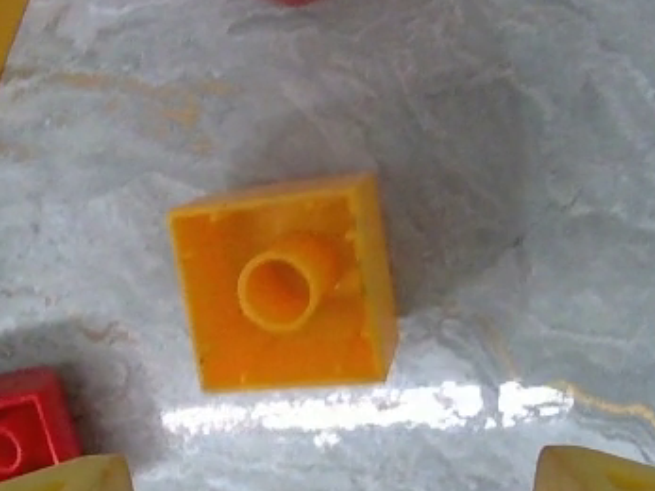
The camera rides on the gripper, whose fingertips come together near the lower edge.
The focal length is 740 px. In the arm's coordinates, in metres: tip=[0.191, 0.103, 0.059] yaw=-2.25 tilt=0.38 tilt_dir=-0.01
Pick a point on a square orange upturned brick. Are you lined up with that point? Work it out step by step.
Square orange upturned brick: at (284, 282)
Where the gripper would land: (392, 360)
Gap right in the image ≈ -0.015 m
Gap up in the image ≈ 0.019 m
Image right, in the arm's axes = (cos(yaw), sin(yaw)) = (cos(-2.25), sin(-2.25)) = (-0.628, -0.778)
Image up, in the arm's axes = (-sin(yaw), cos(yaw)) = (0.778, -0.628)
Move = gap right × image right + gap up × image up = -0.015 × (-0.628, -0.778) + 0.019 × (0.778, -0.628) = (0.024, 0.000) m
Goal = tip + move = (0.191, 0.103) + (0.024, 0.000) = (0.215, 0.103) m
Length of the move = √(0.024² + 0.000²) = 0.024 m
Lined up (within 0.02 m)? 0.024 ≥ 0.02, so no
